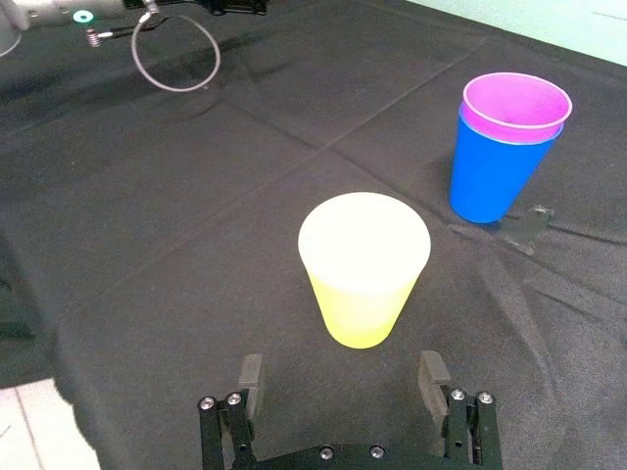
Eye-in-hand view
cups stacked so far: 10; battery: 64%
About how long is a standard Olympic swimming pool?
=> 50 metres
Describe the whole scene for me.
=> A gripper with two fingers points toward a yellow cup on a surface covered with black fabric. Farther back on the right, a pink cup sits inside a blue one. Part of another device with a looped cable is visible at the top left.
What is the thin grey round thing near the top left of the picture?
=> A looped cable
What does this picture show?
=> It shows a few colourful plastic-looking cups on a black cloth, seen from just behind a robot gripper.
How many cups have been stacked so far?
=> 10 cups have been stacked so far.
Estimate how far the yellow-green cup seen at (362, 271) lies from the point at (202, 331) in the physical scene. Reply in plain English.
=> About 12.9 centimetres.
